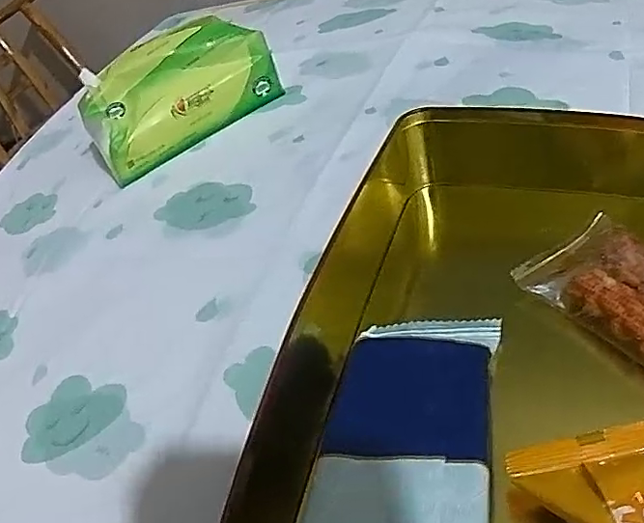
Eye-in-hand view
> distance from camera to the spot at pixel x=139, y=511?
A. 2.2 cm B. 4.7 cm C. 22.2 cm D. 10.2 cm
C. 22.2 cm
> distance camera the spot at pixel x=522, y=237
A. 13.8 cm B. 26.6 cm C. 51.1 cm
B. 26.6 cm
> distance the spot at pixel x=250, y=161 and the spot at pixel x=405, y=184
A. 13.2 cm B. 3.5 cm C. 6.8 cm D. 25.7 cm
A. 13.2 cm
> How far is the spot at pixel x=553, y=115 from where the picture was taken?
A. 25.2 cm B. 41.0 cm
A. 25.2 cm
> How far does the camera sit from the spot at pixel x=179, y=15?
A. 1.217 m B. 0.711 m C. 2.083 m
B. 0.711 m
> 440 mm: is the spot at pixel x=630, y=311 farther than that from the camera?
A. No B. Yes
A. No
